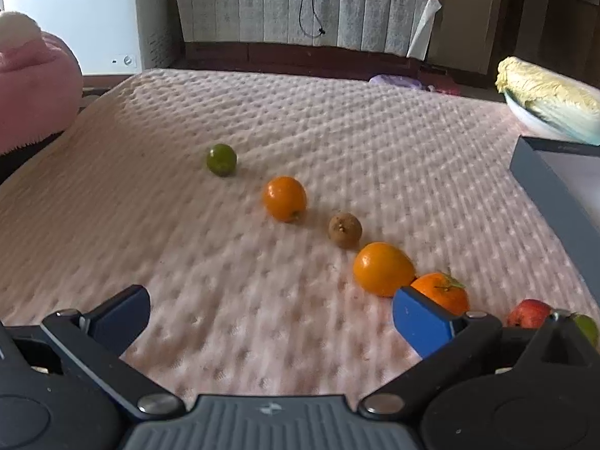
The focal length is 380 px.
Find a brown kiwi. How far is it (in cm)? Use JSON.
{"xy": [345, 229], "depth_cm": 25.5}
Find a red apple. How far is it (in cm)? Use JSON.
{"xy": [528, 313], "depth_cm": 18.2}
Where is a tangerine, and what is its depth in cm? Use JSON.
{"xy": [442, 290], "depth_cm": 19.5}
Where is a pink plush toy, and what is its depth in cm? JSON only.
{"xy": [2, 69], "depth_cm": 29.0}
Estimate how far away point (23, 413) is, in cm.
4.7
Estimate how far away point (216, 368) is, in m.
0.188
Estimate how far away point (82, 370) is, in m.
0.068
